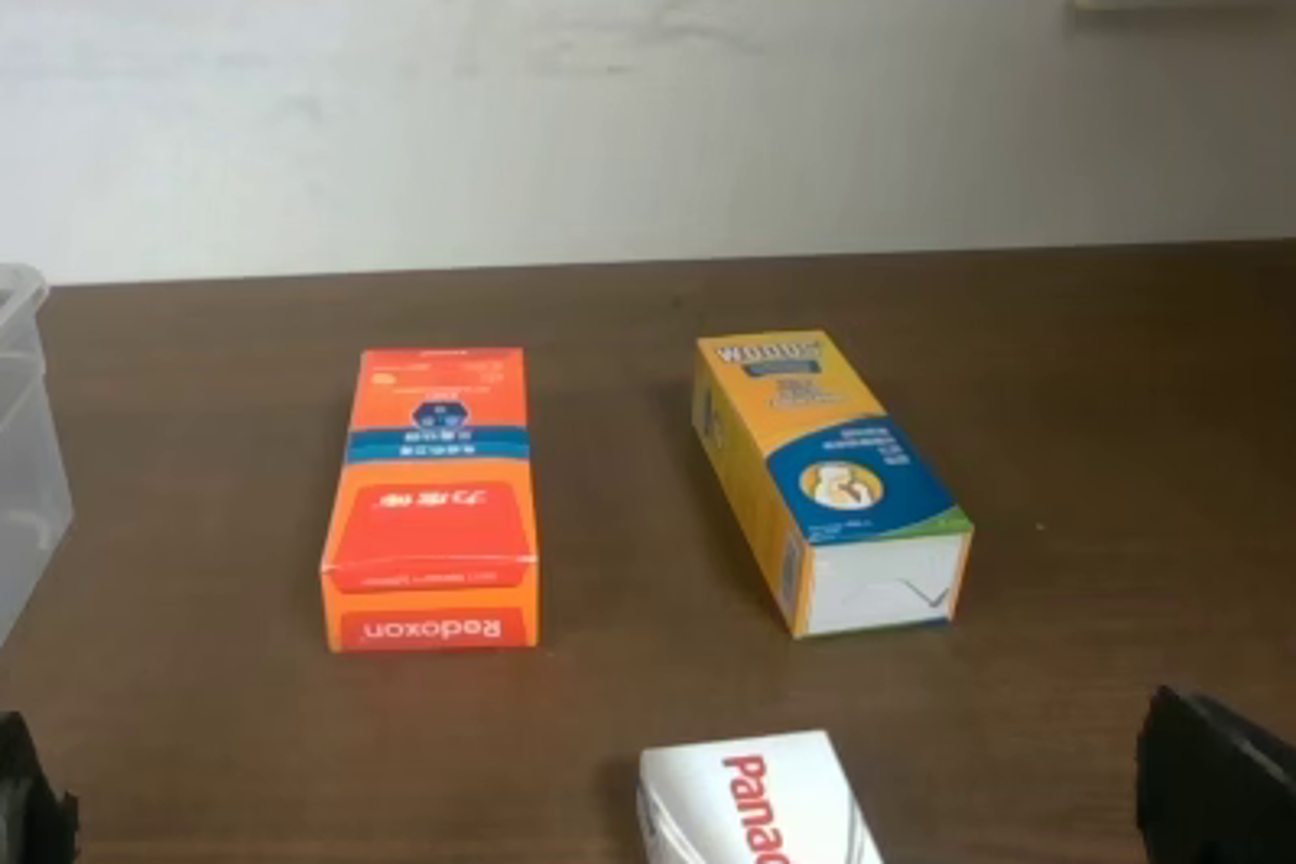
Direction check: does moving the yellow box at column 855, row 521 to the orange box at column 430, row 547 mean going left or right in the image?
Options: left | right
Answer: left
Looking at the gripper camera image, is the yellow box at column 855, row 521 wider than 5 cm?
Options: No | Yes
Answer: Yes
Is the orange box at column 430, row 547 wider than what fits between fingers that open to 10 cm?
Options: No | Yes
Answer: No
